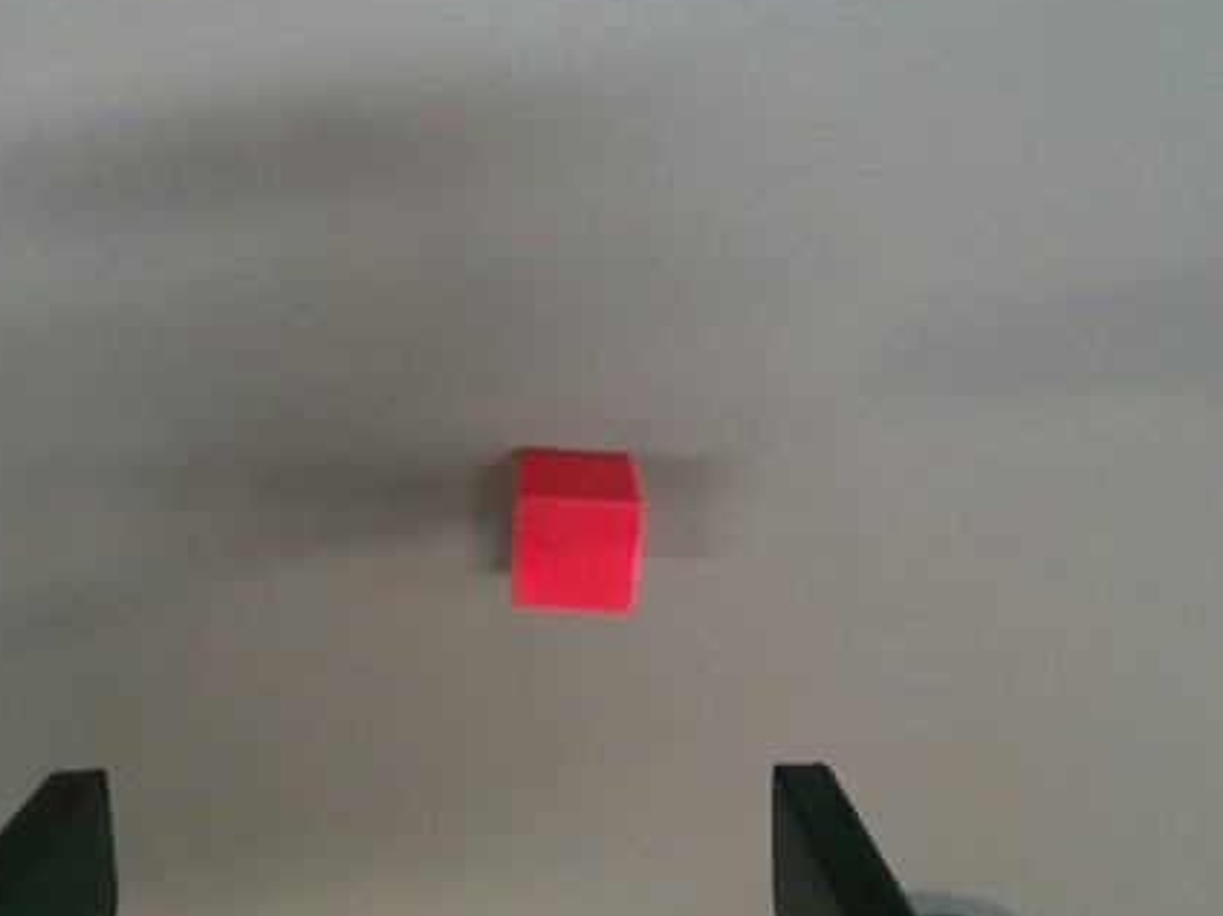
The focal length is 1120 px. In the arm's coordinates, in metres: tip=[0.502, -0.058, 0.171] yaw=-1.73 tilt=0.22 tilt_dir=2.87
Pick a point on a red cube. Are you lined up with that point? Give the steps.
Red cube: pixel (579, 495)
Spot straight below the gripper: (490, 379)
Gap right in the picture ≈ 0.026 m
Gap up in the picture ≈ -0.024 m
Picture right, in the arm's axes = (cos(yaw), sin(yaw)) = (cos(-1.73), sin(-1.73)) = (-0.159, -0.987)
Picture up, in the arm's axes = (-sin(yaw), cos(yaw)) = (0.987, -0.159)
Move = gap right · picture right + gap up · picture up = 0.026 · (-0.159, -0.987) + (-0.024) · (0.987, -0.159) = (-0.028, -0.022) m
Target = tip + move = (0.502, -0.058) + (-0.028, -0.022) = (0.474, -0.080) m
Distance to move = √((-0.028)² + (-0.022)²) = 0.036 m
Lined up (within 0.02 m)? 0.036 ≥ 0.02, so no
